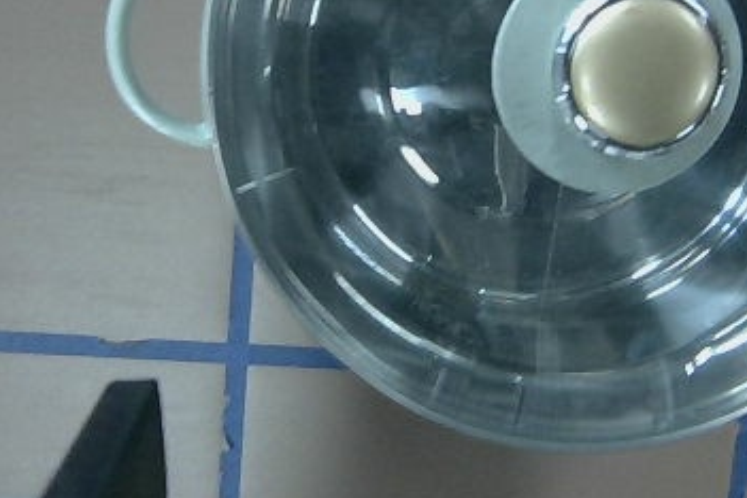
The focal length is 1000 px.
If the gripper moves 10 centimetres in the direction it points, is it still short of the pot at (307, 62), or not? Yes
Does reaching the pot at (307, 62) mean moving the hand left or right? left
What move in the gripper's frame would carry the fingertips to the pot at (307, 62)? Left by 4.3 centimetres, up by 3.5 centimetres, forward by 19.2 centimetres
